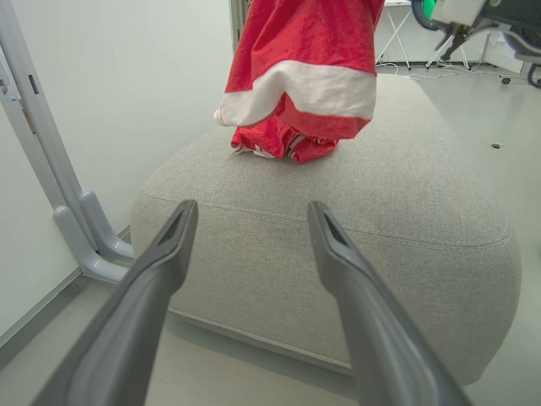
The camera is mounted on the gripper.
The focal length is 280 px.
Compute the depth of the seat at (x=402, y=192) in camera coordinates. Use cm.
Maybe 34.0cm.

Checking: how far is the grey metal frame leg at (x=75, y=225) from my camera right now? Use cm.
It's roughly 55.0cm from the lens.

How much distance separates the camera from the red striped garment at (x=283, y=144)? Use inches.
I'd say 15.1in.

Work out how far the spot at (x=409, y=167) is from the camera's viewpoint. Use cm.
It's 37.5cm away.

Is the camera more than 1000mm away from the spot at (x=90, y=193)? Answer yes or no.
no

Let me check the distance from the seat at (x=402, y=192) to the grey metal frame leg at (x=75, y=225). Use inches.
The distance is about 23.9in.

